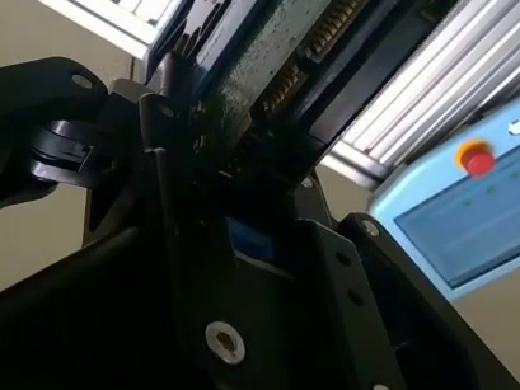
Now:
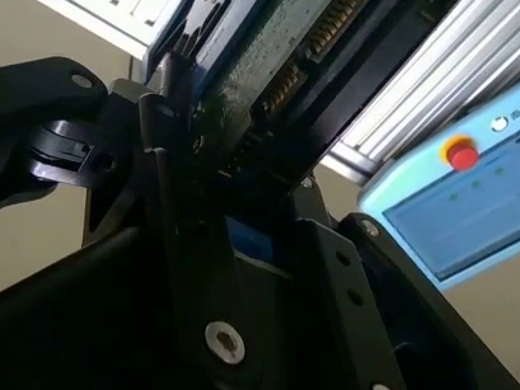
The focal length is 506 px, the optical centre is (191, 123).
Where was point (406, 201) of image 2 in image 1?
[418, 207]
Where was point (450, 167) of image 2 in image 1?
[465, 172]
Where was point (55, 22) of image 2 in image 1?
[54, 21]
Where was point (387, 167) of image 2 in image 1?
[398, 171]
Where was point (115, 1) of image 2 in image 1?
[116, 0]
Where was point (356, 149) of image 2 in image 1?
[366, 153]
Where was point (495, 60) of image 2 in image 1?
[512, 61]
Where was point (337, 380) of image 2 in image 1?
on the gripper
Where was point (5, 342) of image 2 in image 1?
on the gripper
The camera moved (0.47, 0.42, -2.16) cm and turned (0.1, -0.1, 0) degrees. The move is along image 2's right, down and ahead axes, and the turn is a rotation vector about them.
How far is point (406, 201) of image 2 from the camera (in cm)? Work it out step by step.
Match in image 1: (418, 207)
Lens distortion: small
With the camera's turn undone = (418, 207) rotated by (-0.1, 0.1, 0) degrees = (419, 208)
Disparity in x = 419 − 406 = 13 px
Pixels from centre = 419 − 191 = 228 px
Depth = (focal length × move right − pixels from centre × move ahead) ÷ disparity = (506 × 0.47 − 228 × (-2.16)) ÷ 13 = (237.82 − (-492.48)) ÷ 13 = 730.3 ÷ 13 = 56.2 cm
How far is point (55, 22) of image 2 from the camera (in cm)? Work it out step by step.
Match in image 1: (54, 21)
Lens distortion: small
With the camera's turn undone = (54, 21) rotated by (-0.1, 0.1, 0) degrees = (55, 22)
Disparity in x = 55 − 55 = 0 px, too small to triangulate
Depth ≈ 132.9 cm
